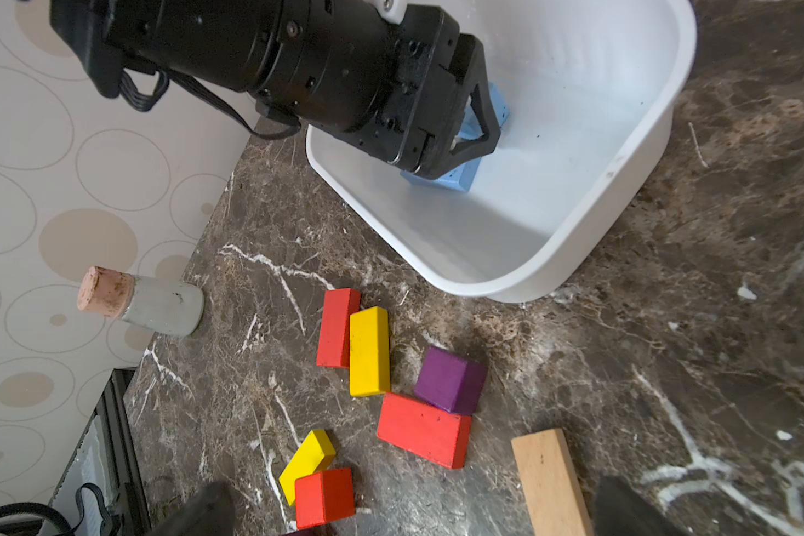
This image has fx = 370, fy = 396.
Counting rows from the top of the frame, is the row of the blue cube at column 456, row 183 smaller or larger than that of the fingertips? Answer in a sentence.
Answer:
The row number is smaller for the blue cube at column 456, row 183.
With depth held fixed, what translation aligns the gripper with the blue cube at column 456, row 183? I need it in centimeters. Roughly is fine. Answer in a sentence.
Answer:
I'd say 3 cm right and 3 cm up.
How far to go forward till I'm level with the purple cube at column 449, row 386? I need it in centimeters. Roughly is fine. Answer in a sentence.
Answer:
The purple cube at column 449, row 386 is 10 cm ahead.
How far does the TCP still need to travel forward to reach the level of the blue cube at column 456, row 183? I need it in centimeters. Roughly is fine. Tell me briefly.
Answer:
Approximately 20 cm.
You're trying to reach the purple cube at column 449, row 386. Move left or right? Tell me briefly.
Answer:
Right.
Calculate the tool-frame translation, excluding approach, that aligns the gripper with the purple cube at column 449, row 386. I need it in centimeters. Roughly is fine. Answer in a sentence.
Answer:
Move 2 cm right and 5 cm down.
